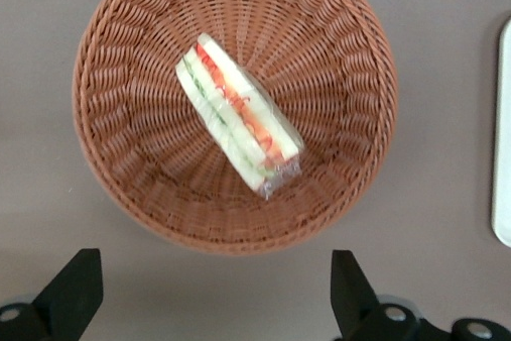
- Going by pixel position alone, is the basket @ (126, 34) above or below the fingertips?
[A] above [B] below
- A
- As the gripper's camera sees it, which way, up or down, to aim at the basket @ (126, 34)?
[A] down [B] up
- B
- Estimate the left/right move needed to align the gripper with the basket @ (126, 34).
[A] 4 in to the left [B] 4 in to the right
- A
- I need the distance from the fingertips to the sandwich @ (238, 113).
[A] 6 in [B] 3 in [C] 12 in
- A
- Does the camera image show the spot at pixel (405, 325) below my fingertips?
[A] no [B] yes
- B
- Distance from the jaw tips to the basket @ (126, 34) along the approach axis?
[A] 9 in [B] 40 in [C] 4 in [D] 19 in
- A
